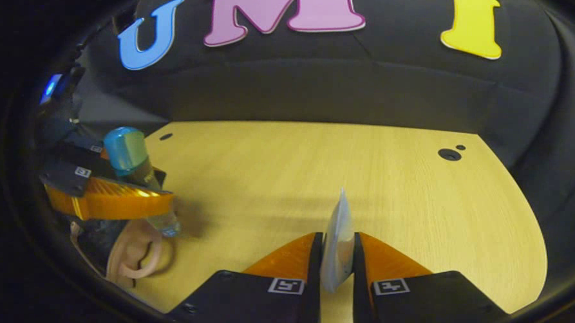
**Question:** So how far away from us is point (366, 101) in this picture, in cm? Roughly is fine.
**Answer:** 44 centimetres

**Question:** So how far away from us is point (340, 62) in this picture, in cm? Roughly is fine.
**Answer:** 38 centimetres

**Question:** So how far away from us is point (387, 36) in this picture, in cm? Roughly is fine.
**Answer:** 29 centimetres

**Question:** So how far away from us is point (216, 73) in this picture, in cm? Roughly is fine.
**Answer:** 48 centimetres

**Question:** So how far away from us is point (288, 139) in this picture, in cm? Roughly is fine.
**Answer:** 45 centimetres

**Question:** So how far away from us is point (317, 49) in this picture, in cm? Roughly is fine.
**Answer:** 37 centimetres

